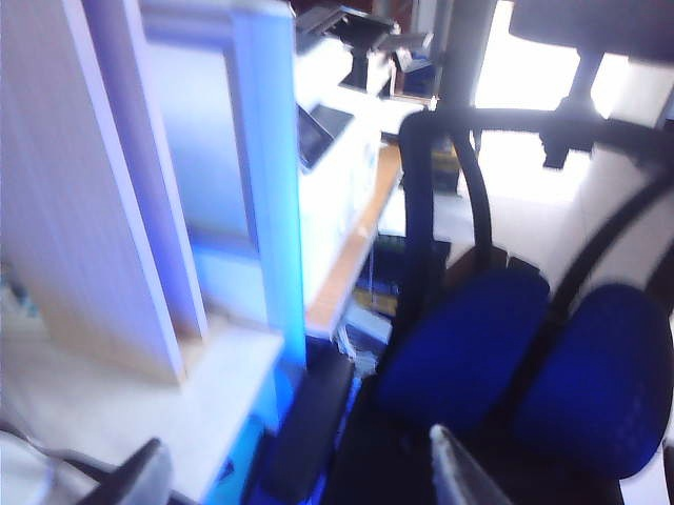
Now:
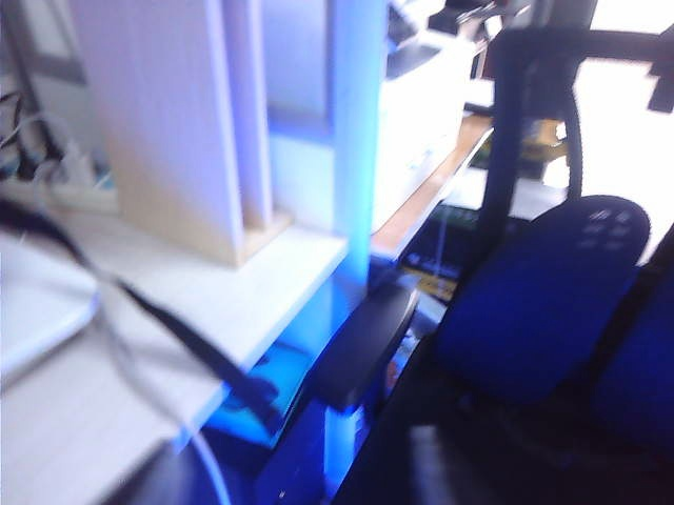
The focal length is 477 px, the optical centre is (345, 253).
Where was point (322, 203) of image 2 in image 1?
[255, 303]
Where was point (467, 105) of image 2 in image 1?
[382, 135]
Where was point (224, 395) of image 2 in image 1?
out of view
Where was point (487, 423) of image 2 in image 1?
[425, 461]
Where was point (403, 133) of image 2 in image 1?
[325, 214]
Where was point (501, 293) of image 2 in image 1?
[427, 356]
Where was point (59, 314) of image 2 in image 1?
[19, 497]
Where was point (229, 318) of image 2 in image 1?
[179, 450]
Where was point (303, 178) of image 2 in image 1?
[234, 283]
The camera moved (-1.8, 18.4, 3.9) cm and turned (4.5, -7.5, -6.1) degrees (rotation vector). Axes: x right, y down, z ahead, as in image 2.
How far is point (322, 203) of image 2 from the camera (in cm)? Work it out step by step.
Same point in image 1: (255, 303)
Lens distortion: small
Without the rotation = (255, 303) rotated by (-4.5, 7.5, 6.1) degrees = (311, 334)
Shift in y = 334 - 203 = 131 px
Pixels from centre = 334 - 253 = 81 px
Depth = (focal length * move down - pixels from centre * move ahead) / shift = (477 * 18.4 - 81 * 3.9) / 131 = (8776.8 - 315.9) / 131 = 8460.9 / 131 = 64.6 cm
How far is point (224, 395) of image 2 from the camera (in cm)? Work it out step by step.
Same point in image 1: out of view, so can't triangulate
Estimated depth ≈ 46.2 cm
